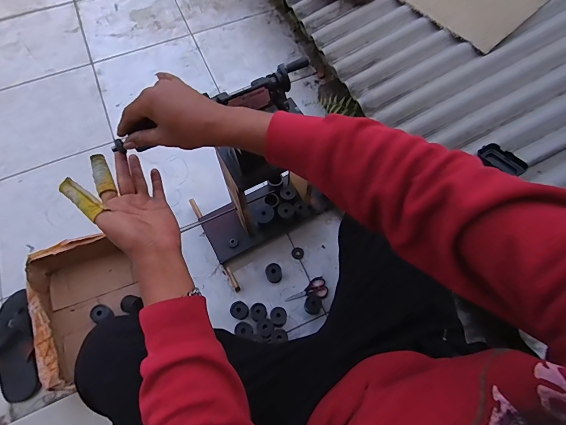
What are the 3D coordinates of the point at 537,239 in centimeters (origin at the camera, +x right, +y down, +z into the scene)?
(21.1, 2.3, 27.7)

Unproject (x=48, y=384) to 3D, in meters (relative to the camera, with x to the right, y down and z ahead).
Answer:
(-0.498, 0.364, 0.710)

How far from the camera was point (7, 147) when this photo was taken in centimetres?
114.5

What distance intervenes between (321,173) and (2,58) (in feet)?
5.16

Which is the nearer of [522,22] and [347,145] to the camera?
[347,145]

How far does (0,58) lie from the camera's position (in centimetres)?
131.6

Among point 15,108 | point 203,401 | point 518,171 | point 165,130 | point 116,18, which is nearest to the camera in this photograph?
point 203,401

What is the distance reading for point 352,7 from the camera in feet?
3.59

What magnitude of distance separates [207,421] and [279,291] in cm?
57.3

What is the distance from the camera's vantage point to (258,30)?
1384mm

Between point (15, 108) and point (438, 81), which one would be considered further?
point (15, 108)

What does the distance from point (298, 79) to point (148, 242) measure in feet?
3.35

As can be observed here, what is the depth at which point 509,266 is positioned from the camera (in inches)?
11.31

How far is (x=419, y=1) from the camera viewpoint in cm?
106.1

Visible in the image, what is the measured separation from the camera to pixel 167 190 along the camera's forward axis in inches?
42.83

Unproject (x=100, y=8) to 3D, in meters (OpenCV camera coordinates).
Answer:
(-0.781, -0.872, 1.427)

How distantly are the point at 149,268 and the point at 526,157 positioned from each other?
0.91 metres

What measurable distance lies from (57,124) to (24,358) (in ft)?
2.55

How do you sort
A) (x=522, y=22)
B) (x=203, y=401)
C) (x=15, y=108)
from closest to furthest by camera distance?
(x=203, y=401), (x=522, y=22), (x=15, y=108)

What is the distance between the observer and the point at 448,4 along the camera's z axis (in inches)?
40.61

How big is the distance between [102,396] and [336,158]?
523mm

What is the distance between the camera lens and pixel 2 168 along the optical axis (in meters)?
1.11

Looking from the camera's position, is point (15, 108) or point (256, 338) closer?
point (256, 338)
